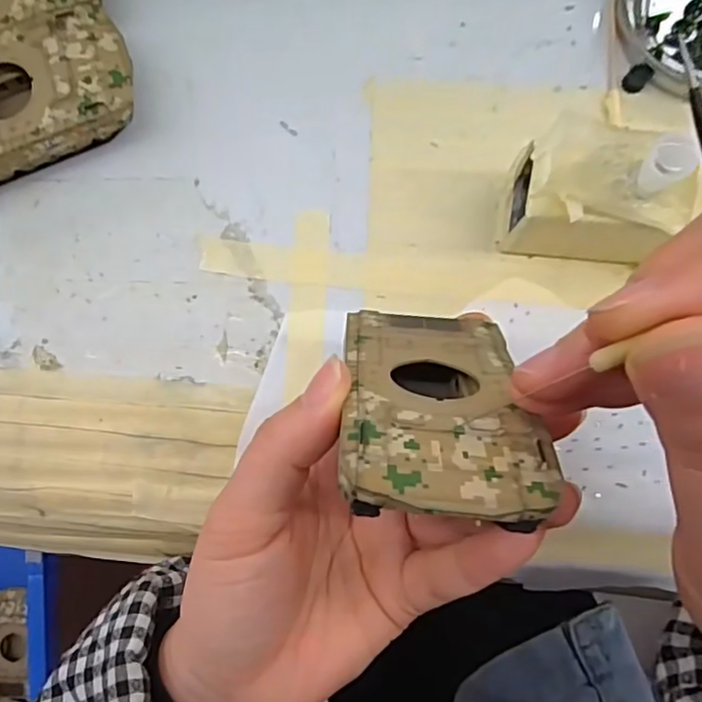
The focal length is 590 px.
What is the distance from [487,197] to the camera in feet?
0.898

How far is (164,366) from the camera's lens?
0.250 metres

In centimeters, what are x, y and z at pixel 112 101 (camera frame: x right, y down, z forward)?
(-9.9, -9.8, 25.5)

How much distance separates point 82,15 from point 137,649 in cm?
25.3

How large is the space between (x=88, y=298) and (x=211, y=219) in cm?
6.3

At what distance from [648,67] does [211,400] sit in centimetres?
22.0

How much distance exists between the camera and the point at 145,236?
10.40 inches

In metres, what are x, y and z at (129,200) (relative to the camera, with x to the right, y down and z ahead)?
(-0.099, -0.063, 0.268)

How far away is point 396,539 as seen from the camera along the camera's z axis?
0.190 m

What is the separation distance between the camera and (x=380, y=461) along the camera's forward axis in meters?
0.137

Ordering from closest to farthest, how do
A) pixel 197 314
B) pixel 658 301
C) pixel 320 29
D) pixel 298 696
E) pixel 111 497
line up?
pixel 658 301, pixel 298 696, pixel 111 497, pixel 197 314, pixel 320 29

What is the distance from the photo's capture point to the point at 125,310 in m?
0.256

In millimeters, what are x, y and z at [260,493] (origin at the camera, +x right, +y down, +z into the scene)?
(-26, 40, 159)

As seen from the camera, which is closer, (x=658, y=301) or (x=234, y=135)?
(x=658, y=301)

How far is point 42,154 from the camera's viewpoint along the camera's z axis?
0.254 metres

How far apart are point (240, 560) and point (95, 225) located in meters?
0.175

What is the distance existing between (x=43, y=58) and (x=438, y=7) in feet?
0.544

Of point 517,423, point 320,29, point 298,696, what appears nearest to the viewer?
point 517,423

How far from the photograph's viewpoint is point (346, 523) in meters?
0.200

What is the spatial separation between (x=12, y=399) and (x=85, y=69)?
13.8 centimetres

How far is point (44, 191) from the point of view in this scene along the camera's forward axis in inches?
10.49

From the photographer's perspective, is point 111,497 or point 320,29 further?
point 320,29

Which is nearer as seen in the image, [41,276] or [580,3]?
[41,276]
